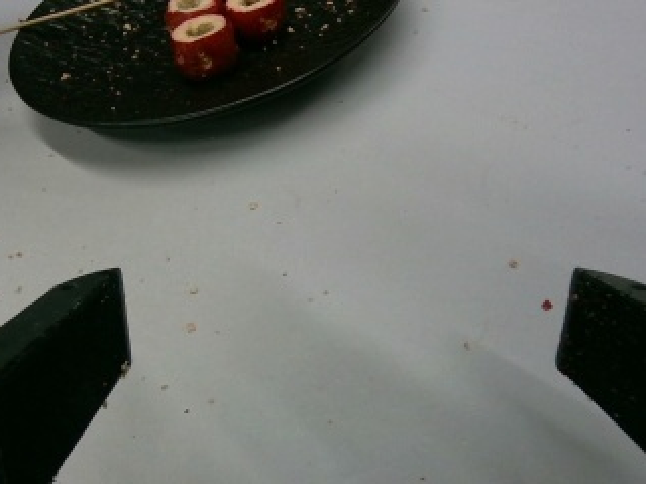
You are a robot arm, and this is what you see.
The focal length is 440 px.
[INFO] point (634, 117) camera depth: 16.6 centimetres.
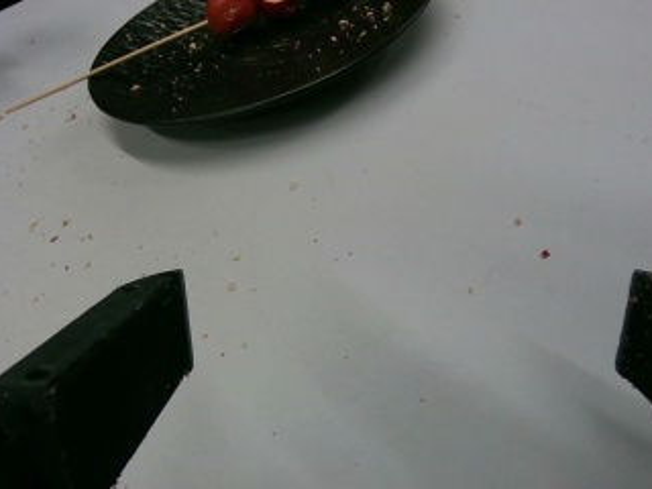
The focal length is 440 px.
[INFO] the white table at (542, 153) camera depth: 16.0 centimetres.
